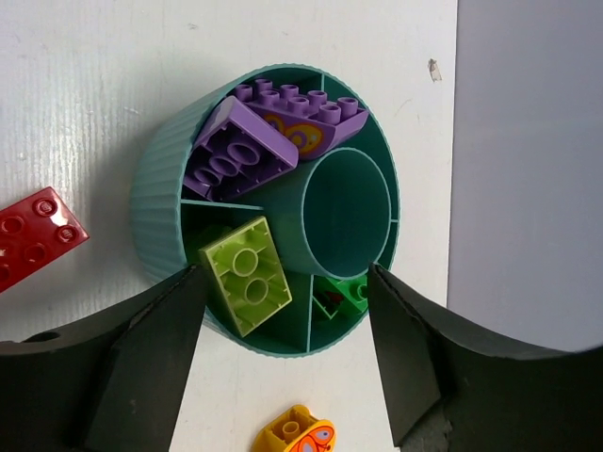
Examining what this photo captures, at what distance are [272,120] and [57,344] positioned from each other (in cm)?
11.9

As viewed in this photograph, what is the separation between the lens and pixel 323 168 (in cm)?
19.5

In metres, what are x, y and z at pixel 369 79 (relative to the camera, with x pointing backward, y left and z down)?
(-0.362, -0.067, -0.150)

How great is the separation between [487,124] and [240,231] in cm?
40.5

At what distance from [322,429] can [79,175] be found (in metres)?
0.253

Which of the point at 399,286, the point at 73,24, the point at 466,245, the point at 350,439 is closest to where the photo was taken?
the point at 399,286

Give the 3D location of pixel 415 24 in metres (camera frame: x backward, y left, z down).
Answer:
(-0.410, -0.128, -0.232)

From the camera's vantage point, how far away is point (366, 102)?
0.360m

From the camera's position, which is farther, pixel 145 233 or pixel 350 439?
pixel 350 439

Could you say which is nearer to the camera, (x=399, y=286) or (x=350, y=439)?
(x=399, y=286)

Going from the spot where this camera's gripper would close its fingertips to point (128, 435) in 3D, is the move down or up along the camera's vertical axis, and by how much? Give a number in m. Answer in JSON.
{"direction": "down", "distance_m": 0.031}

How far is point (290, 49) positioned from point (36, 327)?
25.9cm

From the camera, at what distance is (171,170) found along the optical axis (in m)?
0.152

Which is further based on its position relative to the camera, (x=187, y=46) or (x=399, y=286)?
(x=187, y=46)

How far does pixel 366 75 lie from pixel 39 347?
1.174 ft

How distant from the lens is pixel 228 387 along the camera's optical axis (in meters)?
0.271

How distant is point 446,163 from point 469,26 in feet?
0.578

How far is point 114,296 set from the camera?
217 millimetres

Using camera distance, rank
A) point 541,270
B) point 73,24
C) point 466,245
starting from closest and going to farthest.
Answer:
point 73,24, point 541,270, point 466,245

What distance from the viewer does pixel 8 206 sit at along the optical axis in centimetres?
18.3

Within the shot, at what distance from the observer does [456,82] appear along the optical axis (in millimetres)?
474

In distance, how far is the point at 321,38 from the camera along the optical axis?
12.52 inches

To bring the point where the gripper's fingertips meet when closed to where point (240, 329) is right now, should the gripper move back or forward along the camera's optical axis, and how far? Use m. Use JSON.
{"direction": "forward", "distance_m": 0.018}

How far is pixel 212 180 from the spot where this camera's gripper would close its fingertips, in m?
0.056

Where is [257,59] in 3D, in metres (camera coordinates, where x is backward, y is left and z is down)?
(-0.276, 0.033, -0.129)

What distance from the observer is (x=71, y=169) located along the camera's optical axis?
0.200 metres

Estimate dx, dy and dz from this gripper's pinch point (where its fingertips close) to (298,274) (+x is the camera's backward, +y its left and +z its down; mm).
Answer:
(-47, -4, 6)
